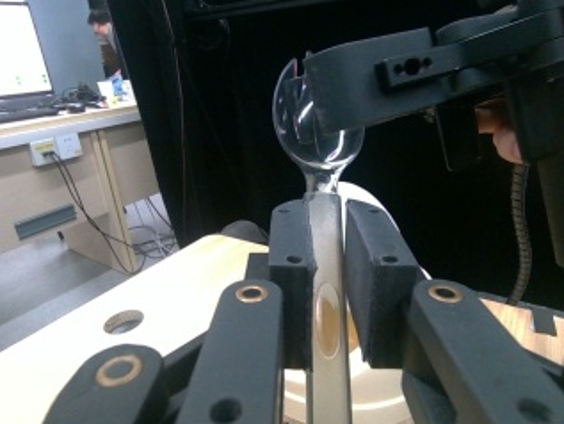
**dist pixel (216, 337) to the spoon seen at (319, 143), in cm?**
Close to 6.6 centimeters.

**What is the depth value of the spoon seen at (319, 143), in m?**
0.109 meters, roughly.

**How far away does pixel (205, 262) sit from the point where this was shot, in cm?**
Close to 62.0 centimeters.

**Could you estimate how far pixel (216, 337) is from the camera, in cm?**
6.0 centimeters or so.

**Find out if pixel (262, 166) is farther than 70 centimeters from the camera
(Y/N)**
Y

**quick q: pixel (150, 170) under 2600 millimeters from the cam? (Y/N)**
Y

